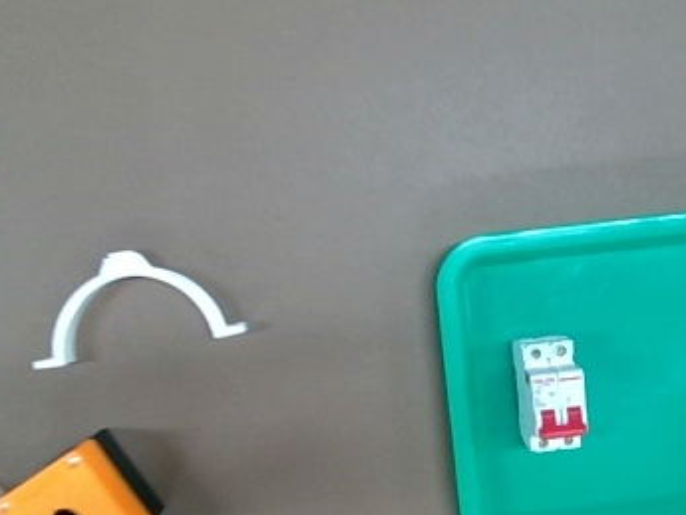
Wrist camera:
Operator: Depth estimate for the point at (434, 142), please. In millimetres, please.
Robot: 557 millimetres, roughly.
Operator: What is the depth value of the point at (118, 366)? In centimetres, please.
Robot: Close to 57.6 centimetres.
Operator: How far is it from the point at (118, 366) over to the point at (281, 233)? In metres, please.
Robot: Estimated: 0.157 metres.
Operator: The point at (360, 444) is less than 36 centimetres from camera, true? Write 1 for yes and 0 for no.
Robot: 0
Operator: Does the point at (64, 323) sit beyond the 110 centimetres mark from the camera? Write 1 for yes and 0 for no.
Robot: 0
